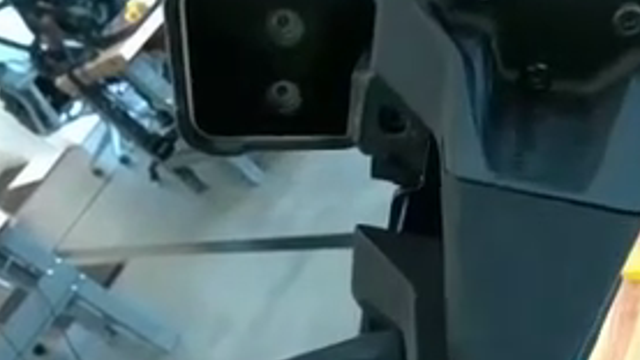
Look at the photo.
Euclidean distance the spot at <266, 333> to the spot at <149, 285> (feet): 4.0
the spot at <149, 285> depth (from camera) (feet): 12.6
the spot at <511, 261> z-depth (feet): 0.3
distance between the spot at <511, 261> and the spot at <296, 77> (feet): 0.3
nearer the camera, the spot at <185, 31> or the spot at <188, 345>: spot at <185, 31>
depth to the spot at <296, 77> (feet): 0.6
